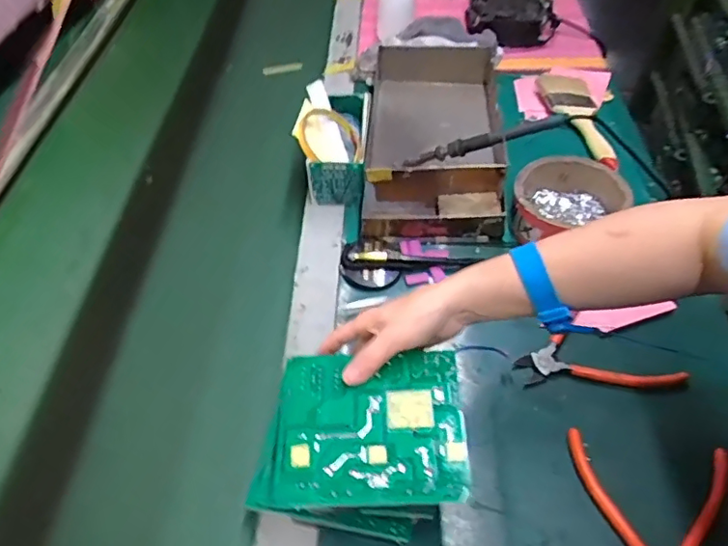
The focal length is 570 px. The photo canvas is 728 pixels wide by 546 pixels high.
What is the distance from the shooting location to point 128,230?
27.38 inches

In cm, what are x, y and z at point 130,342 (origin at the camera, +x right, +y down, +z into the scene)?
(-24.7, 7.4, 60.5)

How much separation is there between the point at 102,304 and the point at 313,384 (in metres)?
0.32

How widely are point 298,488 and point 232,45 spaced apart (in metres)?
0.76

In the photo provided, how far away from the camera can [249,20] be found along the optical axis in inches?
40.32

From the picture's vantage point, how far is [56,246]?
68.6cm

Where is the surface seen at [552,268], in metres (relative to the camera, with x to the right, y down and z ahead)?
(0.139, -0.003, 0.421)

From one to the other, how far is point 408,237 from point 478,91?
0.32 metres

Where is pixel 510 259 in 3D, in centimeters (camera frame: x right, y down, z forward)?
(11.1, -1.1, 43.2)

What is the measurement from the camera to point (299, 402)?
42.3 centimetres

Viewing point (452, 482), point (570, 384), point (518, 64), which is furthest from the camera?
point (518, 64)

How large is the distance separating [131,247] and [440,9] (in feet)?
2.61

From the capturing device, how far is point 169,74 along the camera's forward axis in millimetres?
845

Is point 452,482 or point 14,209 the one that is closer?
point 452,482

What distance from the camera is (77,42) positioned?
959mm

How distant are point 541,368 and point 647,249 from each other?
181mm

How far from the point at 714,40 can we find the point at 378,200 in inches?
35.67

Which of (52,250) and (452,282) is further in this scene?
(52,250)

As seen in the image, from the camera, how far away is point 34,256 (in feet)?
2.23

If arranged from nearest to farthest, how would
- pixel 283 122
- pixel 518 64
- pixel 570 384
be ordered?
pixel 570 384
pixel 283 122
pixel 518 64

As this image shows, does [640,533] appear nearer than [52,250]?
Yes

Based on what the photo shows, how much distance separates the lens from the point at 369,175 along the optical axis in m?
0.64

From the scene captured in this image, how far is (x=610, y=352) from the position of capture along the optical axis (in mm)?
537
